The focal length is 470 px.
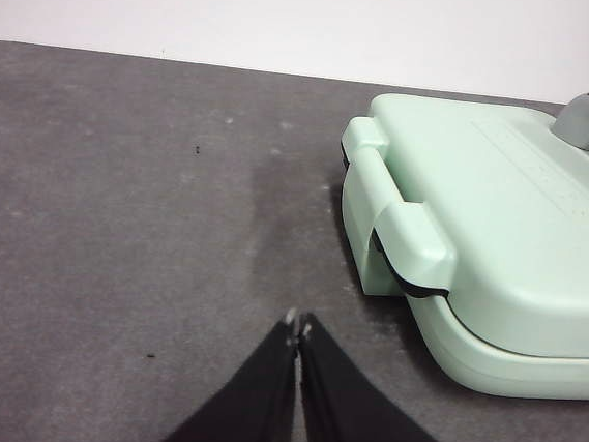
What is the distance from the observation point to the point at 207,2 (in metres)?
0.63

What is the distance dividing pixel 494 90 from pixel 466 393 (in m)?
0.61

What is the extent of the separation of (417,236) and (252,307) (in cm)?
11.2

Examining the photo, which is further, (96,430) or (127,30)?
(127,30)

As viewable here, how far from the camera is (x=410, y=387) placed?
25.6 centimetres

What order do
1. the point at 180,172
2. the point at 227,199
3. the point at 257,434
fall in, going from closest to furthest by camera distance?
the point at 257,434 → the point at 227,199 → the point at 180,172

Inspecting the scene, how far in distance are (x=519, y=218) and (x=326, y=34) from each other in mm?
510

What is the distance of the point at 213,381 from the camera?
241 mm

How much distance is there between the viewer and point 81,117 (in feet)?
1.55

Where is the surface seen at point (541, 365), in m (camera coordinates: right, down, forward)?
(0.110, 0.065, 0.210)

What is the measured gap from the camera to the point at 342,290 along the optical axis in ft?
1.02

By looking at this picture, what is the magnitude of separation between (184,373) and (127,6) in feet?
1.81

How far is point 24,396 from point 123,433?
51 millimetres

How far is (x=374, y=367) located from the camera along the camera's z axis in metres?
0.26

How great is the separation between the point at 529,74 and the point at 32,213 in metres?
0.72

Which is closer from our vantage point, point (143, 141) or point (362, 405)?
point (362, 405)

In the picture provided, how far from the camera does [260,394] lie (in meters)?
0.08

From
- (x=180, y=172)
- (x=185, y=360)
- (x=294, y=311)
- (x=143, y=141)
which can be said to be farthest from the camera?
(x=143, y=141)

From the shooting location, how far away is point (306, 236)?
1.171 ft

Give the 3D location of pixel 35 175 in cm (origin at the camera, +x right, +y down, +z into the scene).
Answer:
(-20.4, -3.6, 37.4)

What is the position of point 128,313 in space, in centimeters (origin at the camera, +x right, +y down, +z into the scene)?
(-9.5, 5.3, 27.1)

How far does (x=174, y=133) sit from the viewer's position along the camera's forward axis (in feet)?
1.55

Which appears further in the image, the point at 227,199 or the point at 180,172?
the point at 180,172
